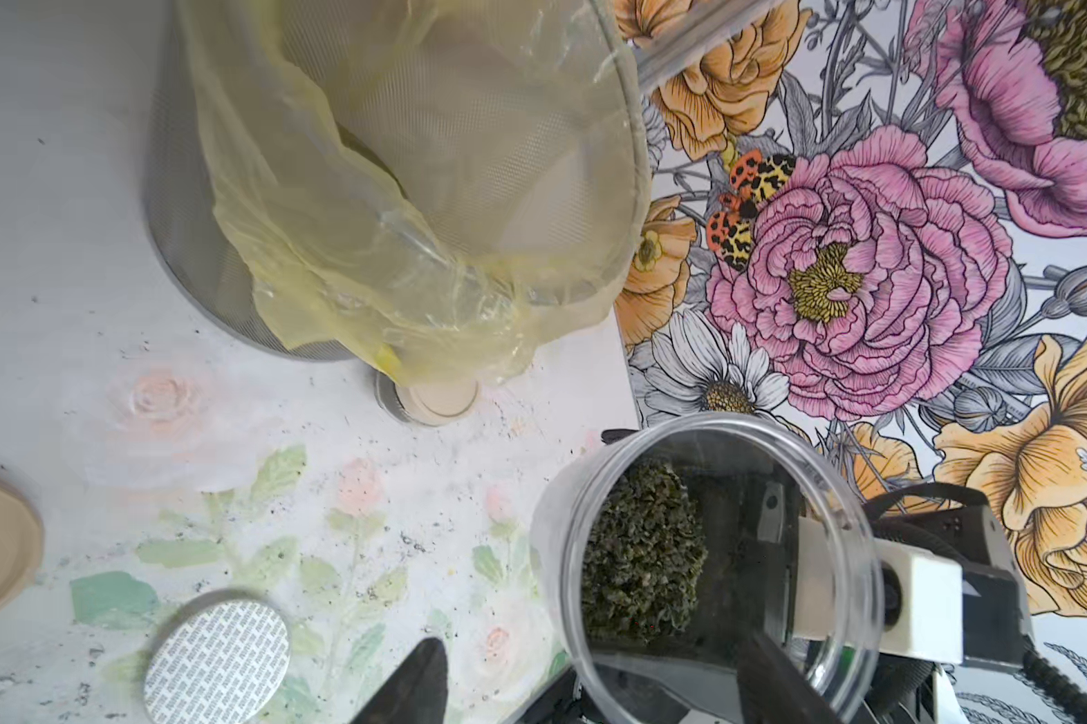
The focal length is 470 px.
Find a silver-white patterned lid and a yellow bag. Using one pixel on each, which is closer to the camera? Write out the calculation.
Silver-white patterned lid: pixel (220, 663), depth: about 32.6 cm
Yellow bag: pixel (423, 139), depth: about 41.6 cm
Comparison: 32.6 < 41.6
Answer: silver-white patterned lid
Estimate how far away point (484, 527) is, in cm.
51.3
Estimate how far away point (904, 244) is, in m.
0.576
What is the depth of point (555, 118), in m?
0.357
